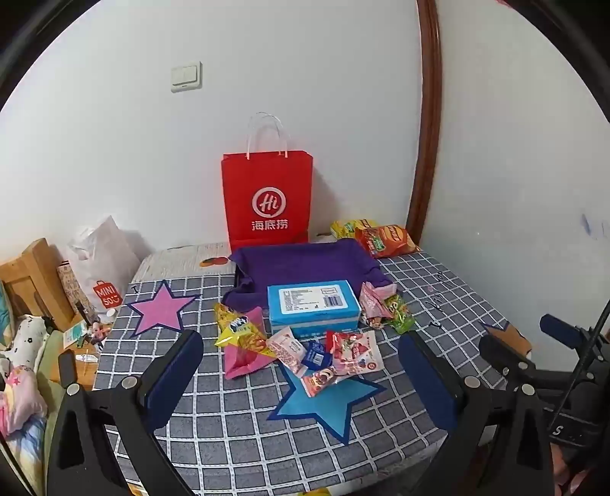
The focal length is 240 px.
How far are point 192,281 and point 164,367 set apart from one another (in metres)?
0.505

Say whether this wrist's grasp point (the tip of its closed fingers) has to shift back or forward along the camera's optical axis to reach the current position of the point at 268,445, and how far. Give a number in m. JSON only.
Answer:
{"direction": "forward", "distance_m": 0.103}

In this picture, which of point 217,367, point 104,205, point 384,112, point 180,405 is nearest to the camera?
point 180,405

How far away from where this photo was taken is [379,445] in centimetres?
22.8

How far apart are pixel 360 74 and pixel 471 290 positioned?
2.357 ft

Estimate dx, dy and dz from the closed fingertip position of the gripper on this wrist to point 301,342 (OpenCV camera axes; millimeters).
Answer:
(0, 98, 261)

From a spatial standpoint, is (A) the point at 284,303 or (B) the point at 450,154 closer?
(A) the point at 284,303

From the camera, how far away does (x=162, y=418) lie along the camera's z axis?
60 mm

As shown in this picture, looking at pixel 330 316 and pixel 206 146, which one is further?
pixel 206 146

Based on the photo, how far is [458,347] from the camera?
360 millimetres

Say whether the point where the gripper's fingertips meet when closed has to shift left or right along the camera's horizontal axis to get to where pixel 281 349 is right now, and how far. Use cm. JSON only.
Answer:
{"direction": "left", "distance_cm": 3.1}

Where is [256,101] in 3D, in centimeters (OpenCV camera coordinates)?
(-12.5, -45.2, 52.3)

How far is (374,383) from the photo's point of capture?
319 mm

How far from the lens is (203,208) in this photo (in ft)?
2.142

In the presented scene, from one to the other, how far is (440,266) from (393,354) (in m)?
0.404

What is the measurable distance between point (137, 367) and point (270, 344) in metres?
0.247

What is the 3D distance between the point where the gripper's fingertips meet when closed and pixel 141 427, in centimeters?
9.9

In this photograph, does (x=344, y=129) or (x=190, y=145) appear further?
(x=344, y=129)

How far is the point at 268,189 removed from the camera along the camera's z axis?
0.560m

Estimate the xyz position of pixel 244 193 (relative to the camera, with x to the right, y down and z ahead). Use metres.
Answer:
(-0.142, -0.179, 0.552)

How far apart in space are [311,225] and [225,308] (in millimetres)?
481

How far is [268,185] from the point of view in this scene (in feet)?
1.817

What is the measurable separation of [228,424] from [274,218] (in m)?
0.495

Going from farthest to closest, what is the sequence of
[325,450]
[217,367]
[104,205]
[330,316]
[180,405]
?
[104,205] > [330,316] > [217,367] > [180,405] > [325,450]

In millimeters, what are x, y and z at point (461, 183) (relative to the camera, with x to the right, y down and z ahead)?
(538, -277, 618)

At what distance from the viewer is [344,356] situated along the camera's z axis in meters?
0.340

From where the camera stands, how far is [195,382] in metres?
0.308
